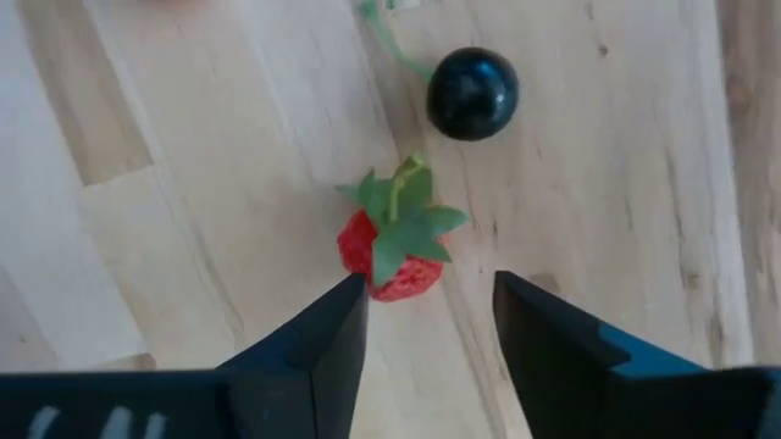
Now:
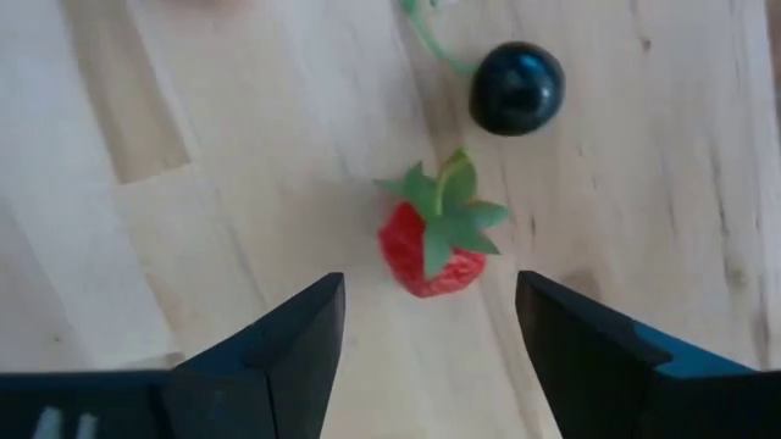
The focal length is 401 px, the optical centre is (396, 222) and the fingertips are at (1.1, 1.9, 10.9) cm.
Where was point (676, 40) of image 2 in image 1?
[633, 48]
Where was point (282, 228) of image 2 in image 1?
[247, 232]
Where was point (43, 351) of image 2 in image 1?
[10, 352]
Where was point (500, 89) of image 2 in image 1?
[456, 95]
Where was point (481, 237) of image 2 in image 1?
[434, 243]
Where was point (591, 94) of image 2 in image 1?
[550, 98]
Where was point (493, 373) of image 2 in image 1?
[458, 374]
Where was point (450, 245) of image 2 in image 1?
[402, 252]
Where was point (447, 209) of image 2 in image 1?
[402, 214]
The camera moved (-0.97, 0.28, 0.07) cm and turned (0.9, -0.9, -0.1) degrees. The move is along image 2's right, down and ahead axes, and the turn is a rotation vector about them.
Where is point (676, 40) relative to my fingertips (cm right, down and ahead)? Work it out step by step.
Match in image 1: (633, 48)
Lens distortion: small
Without the rotation = (633, 48) rotated by (-0.9, 0.9, 0.1) degrees = (640, 54)
Disparity in x = 640 - 676 = -36 px
Pixels from centre = 640 - 396 = 244 px
Depth = (focal length · move right - pixels from centre · move ahead) / disparity = (401 · (-0.97) - 244 · 0.07) / (-36) = (-388.97 - 17.08) / (-36) = -406.05 / (-36) = 11.3 cm
Right of the camera = (x - centre x) · depth / focal length = (676 - 396) · 11.3 / 401 = 7.9 cm
Down from the camera = (y - centre y) · depth / focal length = (40 - 222) · 11.3 / 401 = -5.1 cm
Offset = (right, down, depth) - fingertips = (7.9, -5.1, 11.3) - (1.1, 1.9, 10.9) = (6.8, -7.0, 0.4) cm
Would the fingertips close on that exact spot? no
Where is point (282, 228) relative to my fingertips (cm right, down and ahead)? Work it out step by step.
Match in image 1: (247, 232)
Lens distortion: small
Without the rotation = (247, 232) rotated by (-0.9, 0.9, 0.1) degrees = (254, 238)
Disparity in x = 254 - 282 = -28 px
Pixels from centre = 254 - 396 = -142 px
Depth = (focal length · move right - pixels from centre · move ahead) / disparity = (401 · (-0.97) - (-142) · 0.07) / (-28) = (-388.97 - (-9.94)) / (-28) = -379.03 / (-28) = 13.5 cm
Right of the camera = (x - centre x) · depth / focal length = (282 - 396) · 13.5 / 401 = -3.8 cm
Down from the camera = (y - centre y) · depth / focal length = (228 - 222) · 13.5 / 401 = 0.2 cm
Offset = (right, down, depth) - fingertips = (-3.8, 0.2, 13.5) - (1.1, 1.9, 10.9) = (-4.9, -1.7, 2.6) cm
Would the fingertips close on that exact spot? no
